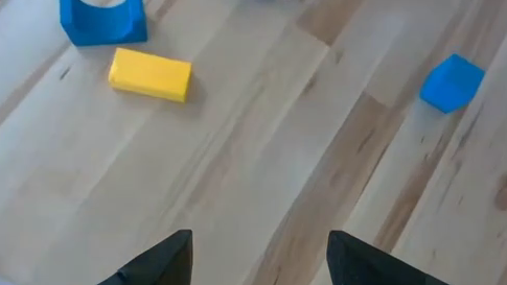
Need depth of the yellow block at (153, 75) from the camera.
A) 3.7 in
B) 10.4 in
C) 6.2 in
B)
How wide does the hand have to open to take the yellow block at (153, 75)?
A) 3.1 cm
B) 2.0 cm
A)
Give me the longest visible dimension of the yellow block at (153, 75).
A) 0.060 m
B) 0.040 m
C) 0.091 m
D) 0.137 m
A)
